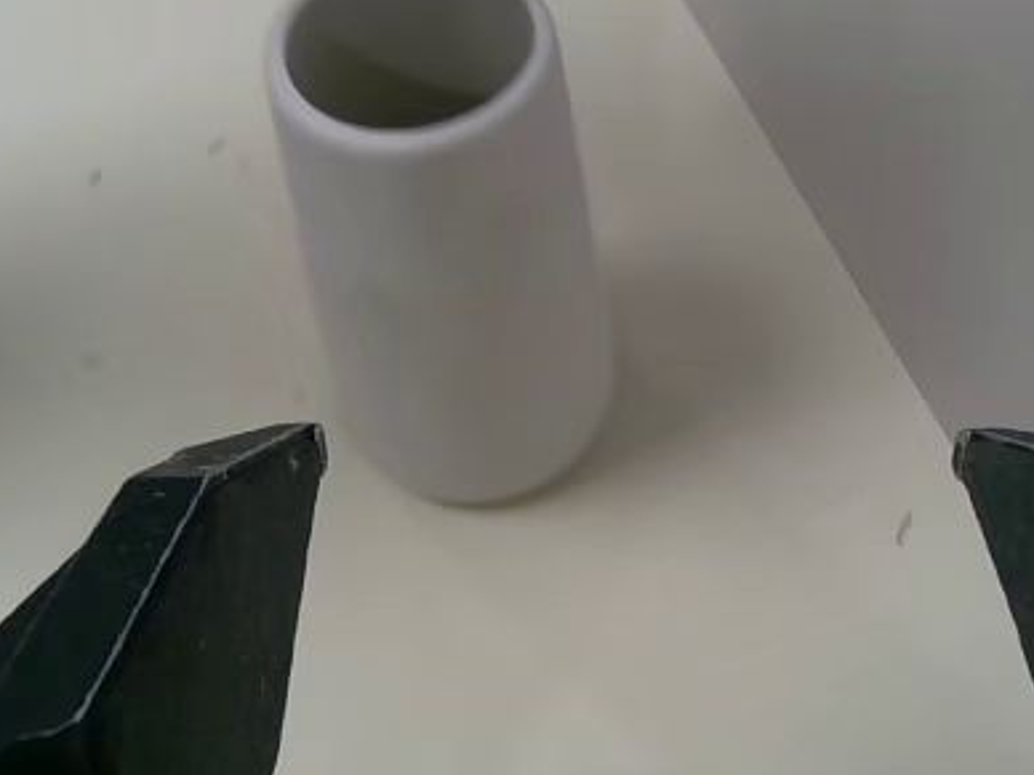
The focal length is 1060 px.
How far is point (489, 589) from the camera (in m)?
0.292
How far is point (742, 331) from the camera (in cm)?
33.8
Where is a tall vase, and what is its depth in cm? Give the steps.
Location: (459, 251)
Edges: (304, 252), (583, 197)
Size in pixels = √((583 - 304)² + (252 - 197)²) = 284 px
Actual size ≈ 6.4 cm
Depth = focal length × actual size / size in pixels = 1060 × 6.4 / 284 = 23.9 cm
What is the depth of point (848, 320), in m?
0.341
